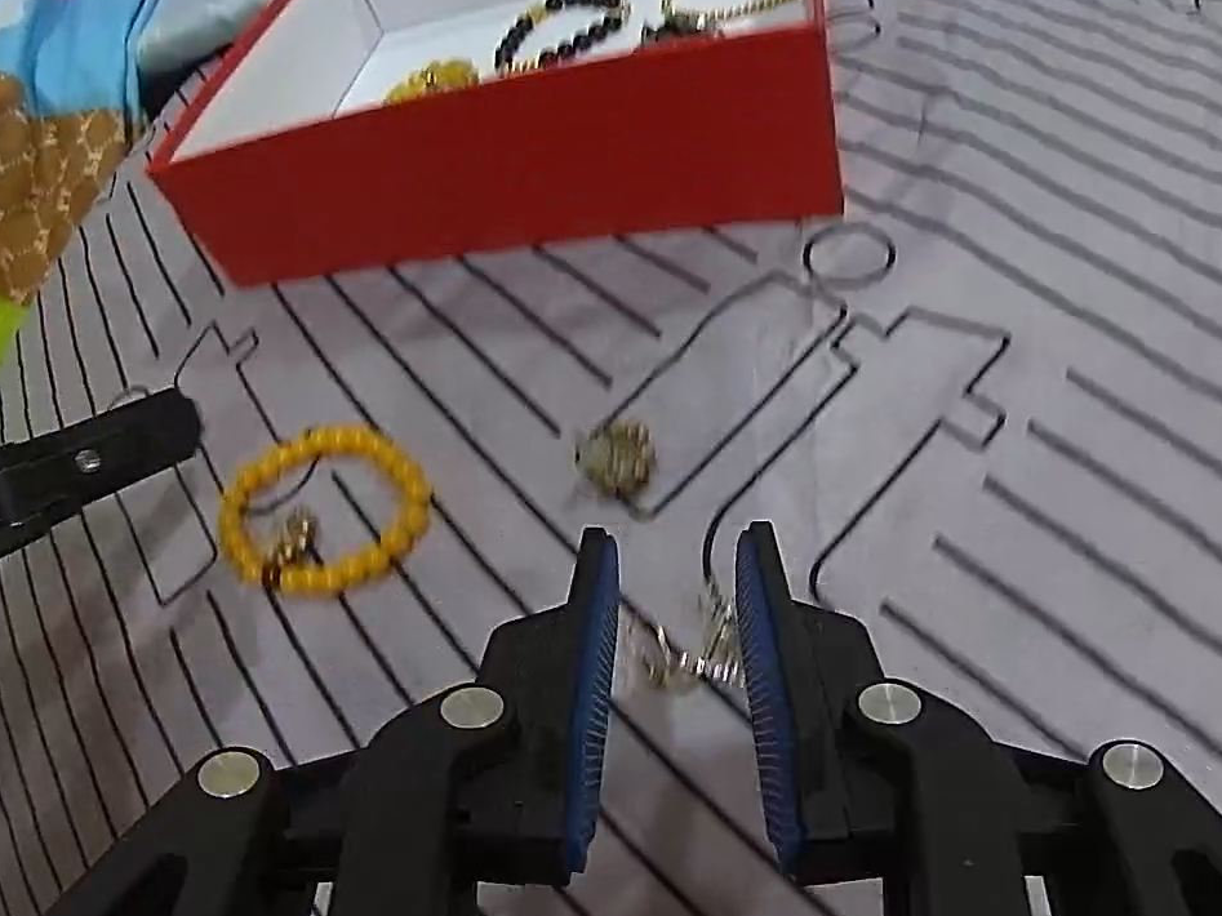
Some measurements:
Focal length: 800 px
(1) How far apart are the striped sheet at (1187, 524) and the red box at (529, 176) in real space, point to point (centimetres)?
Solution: approximately 19.6 cm
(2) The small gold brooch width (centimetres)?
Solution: approximately 2.1 cm
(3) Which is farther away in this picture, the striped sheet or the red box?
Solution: the red box
